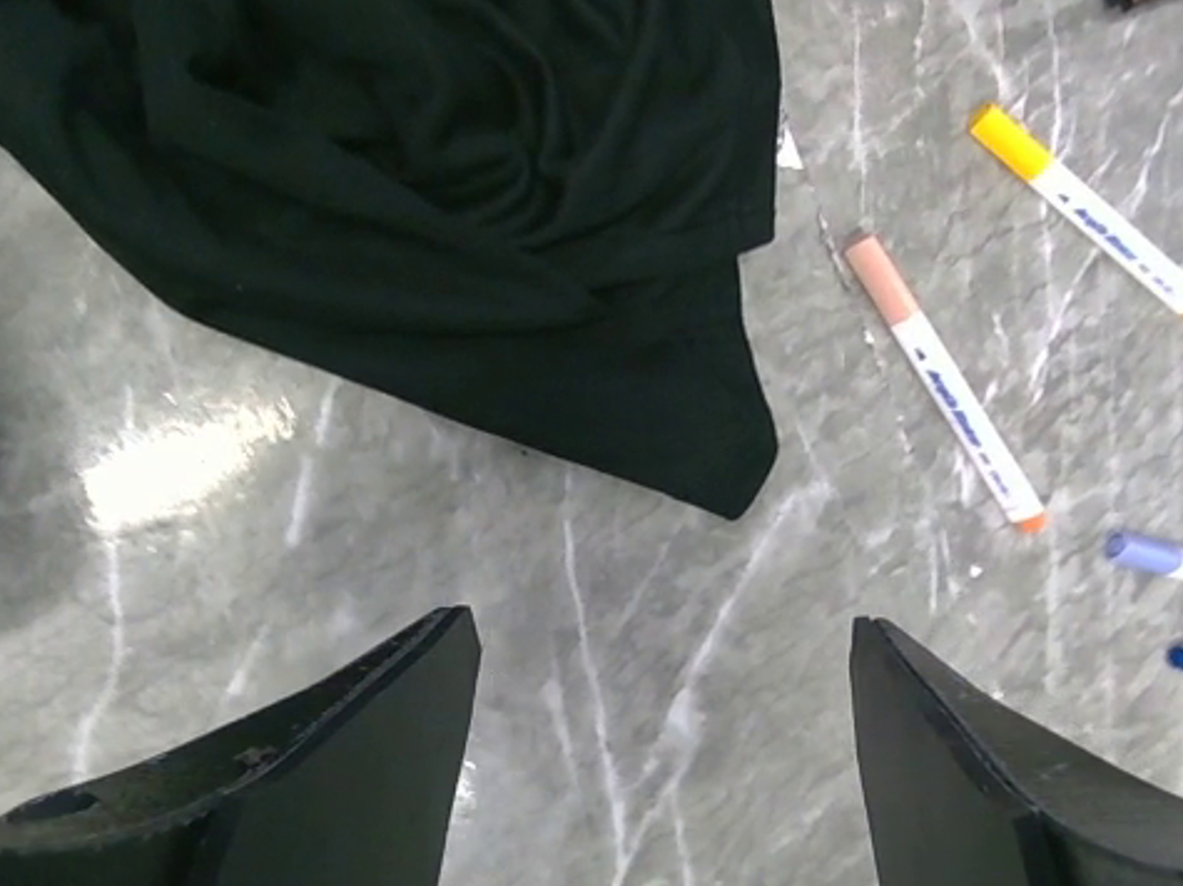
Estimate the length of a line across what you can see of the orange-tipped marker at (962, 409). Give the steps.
Physical size ≈ 12.6 cm
Edges: (852, 234), (1037, 529)
Size in the image = sqrt((1037 - 852)^2 + (529 - 234)^2) = 348 px
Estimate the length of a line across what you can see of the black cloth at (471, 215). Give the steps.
Physical size ≈ 18.6 cm
Edges: (73, 215), (770, 215)
Size in the image = 770 - 73 = 697 px
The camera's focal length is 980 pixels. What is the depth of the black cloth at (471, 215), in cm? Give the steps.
Depth = focal length * physical size / size in the image = 980 * 18.6 / 697 = 26.2 cm
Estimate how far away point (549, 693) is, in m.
0.300
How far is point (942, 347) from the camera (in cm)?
33.2
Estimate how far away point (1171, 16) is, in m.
0.377
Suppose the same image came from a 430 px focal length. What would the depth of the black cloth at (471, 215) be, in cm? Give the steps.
Depth = focal length * physical size / size in the image = 430 * 18.6 / 697 = 11.5 cm
